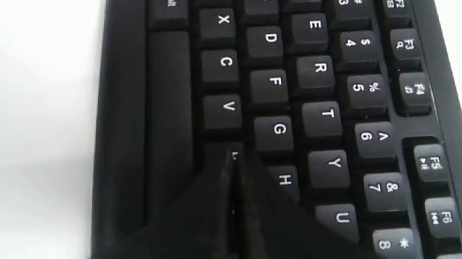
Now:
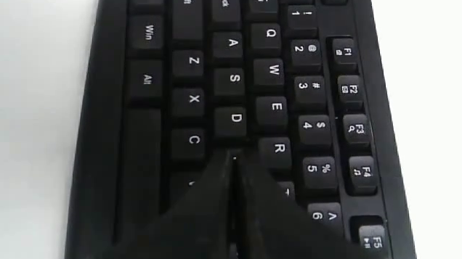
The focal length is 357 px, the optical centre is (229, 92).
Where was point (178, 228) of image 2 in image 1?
on the gripper
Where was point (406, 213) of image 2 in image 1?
out of view
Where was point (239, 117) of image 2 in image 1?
[274, 36]
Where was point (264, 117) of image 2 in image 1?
[301, 35]
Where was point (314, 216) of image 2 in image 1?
[364, 137]
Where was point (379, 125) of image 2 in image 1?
[430, 41]
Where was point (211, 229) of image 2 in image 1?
on the gripper
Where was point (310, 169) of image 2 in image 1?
[356, 88]
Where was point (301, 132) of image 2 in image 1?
[344, 50]
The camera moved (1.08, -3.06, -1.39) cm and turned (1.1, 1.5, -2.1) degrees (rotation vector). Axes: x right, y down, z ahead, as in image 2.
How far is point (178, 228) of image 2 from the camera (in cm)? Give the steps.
Match in image 1: it moves with the camera, so can't triangulate
Depth by eye ≈ 6.9 cm
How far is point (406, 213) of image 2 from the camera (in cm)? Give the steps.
Match in image 1: out of view, so can't triangulate
Depth by eye ≈ 15.6 cm
